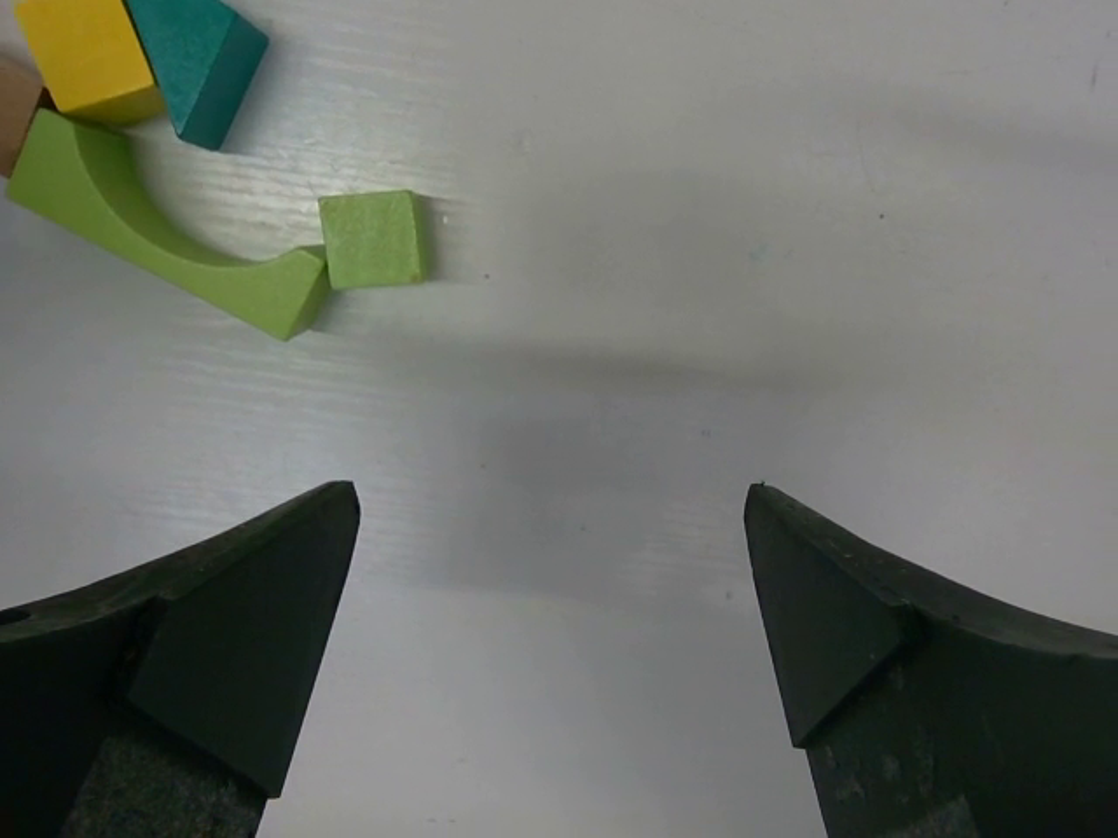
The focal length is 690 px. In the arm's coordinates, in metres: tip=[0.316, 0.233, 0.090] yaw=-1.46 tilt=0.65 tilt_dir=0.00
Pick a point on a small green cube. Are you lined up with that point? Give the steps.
Small green cube: at (371, 231)
Spot straight below the gripper: (538, 421)
Gap right in the picture ≈ -0.044 m
Gap up in the picture ≈ 0.058 m
Picture right, in the arm's axes = (cos(yaw), sin(yaw)) = (cos(-1.46), sin(-1.46)) = (0.111, -0.994)
Picture up, in the arm's axes = (-sin(yaw), cos(yaw)) = (0.994, 0.111)
Move = gap right × picture right + gap up × picture up = -0.044 × (0.111, -0.994) + 0.058 × (0.994, 0.111) = (0.053, 0.050) m
Target = tip + move = (0.316, 0.233) + (0.053, 0.050) = (0.369, 0.283) m
Length of the move = √(0.053² + 0.050²) = 0.073 m
Lined up (within 0.02 m)? 0.073 ≥ 0.02, so no
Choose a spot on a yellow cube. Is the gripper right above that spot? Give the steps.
Yellow cube: at (82, 42)
Spot straight below the gripper: (538, 421)
Gap right in the picture ≈ -0.108 m
Gap up in the picture ≈ 0.102 m
Picture right, in the arm's axes = (cos(yaw), sin(yaw)) = (cos(-1.46), sin(-1.46)) = (0.111, -0.994)
Picture up, in the arm's axes = (-sin(yaw), cos(yaw)) = (0.994, 0.111)
Move = gap right × picture right + gap up × picture up = -0.108 × (0.111, -0.994) + 0.102 × (0.994, 0.111) = (0.089, 0.119) m
Target = tip + move = (0.316, 0.233) + (0.089, 0.119) = (0.405, 0.352) m
Length of the move = √(0.089² + 0.119²) = 0.149 m
Lined up (within 0.02 m)? 0.149 ≥ 0.02, so no
